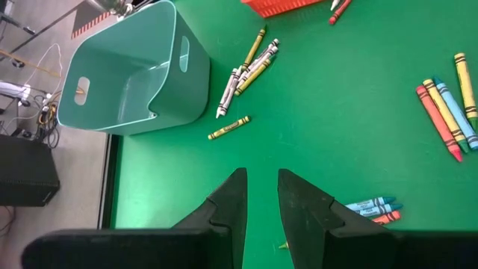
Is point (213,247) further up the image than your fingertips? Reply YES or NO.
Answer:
NO.
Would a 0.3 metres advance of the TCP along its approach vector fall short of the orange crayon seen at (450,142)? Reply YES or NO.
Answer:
NO.
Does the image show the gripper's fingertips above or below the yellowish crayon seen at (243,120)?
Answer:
The gripper's fingertips appear below the yellowish crayon seen at (243,120) in the image.
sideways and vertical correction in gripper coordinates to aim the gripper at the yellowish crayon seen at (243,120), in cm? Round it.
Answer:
Left 1 centimetre, then down 5 centimetres.
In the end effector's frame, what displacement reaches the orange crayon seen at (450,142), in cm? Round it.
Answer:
Move 21 centimetres to the right, 4 centimetres down and 14 centimetres forward.
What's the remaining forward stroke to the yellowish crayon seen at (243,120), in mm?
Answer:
~271 millimetres.
